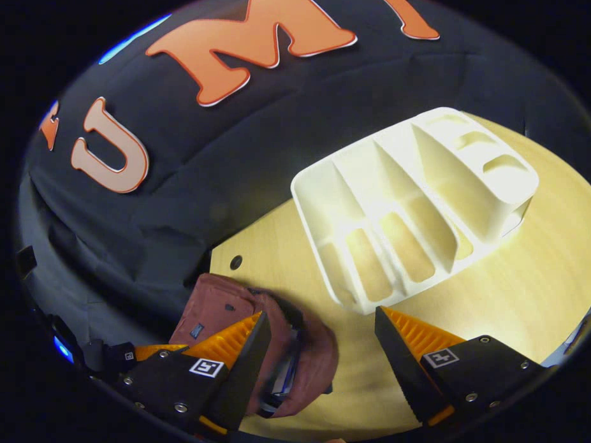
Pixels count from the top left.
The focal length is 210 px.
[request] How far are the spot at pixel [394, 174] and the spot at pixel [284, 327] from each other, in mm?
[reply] 360
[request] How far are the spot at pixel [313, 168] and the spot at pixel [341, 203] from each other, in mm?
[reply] 102
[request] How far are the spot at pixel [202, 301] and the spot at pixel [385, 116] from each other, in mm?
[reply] 682
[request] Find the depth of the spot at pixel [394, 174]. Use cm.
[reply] 33.9
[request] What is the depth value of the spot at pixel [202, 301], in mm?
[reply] 397
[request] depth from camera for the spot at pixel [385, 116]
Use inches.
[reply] 17.1
